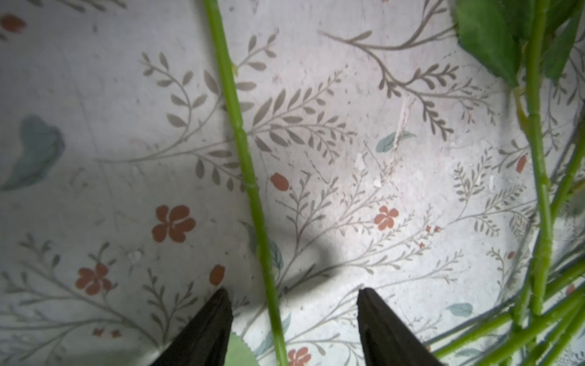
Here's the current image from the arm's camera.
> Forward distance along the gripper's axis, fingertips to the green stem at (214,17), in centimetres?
3.0 cm
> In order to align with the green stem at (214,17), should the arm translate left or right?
Left
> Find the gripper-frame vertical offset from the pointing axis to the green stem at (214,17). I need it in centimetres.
Up 10.5 cm
